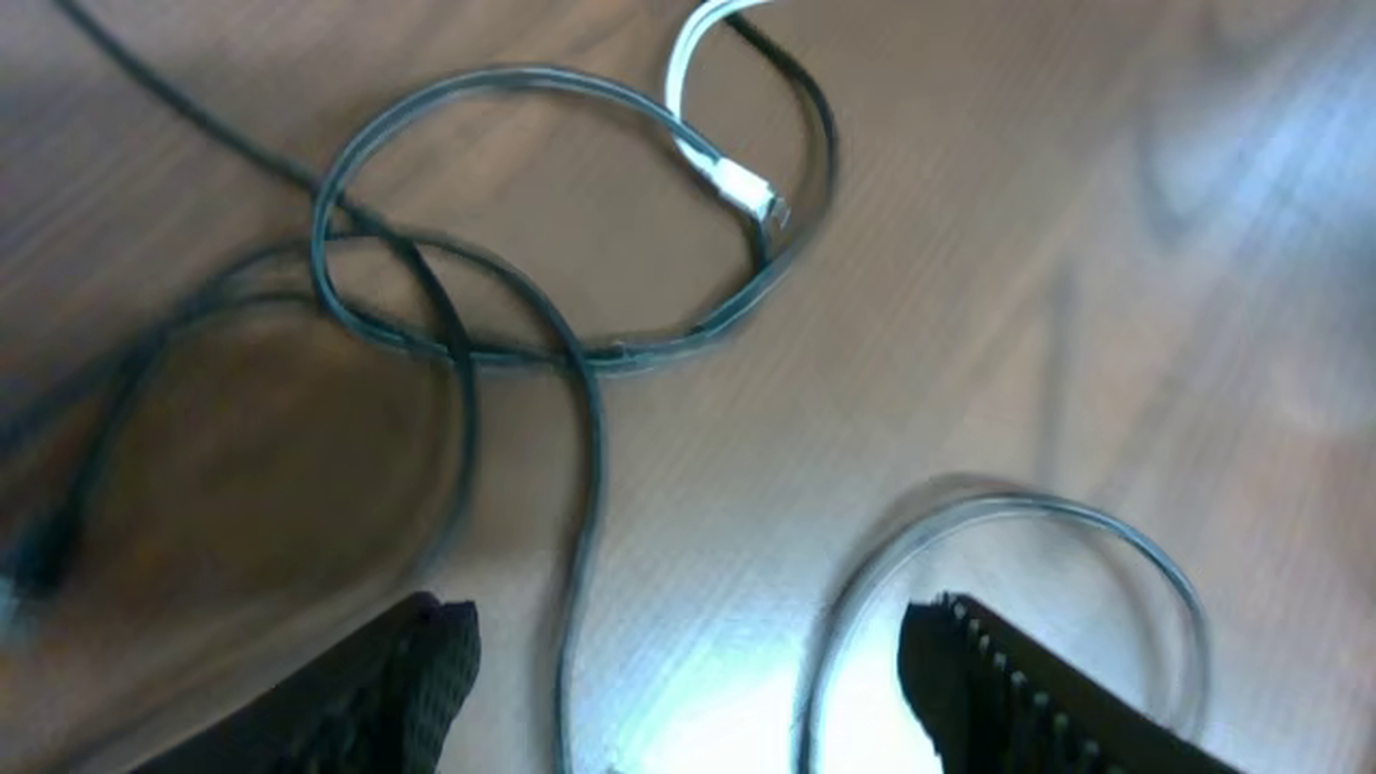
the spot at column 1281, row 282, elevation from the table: 0 millimeters
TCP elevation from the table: 120 millimeters
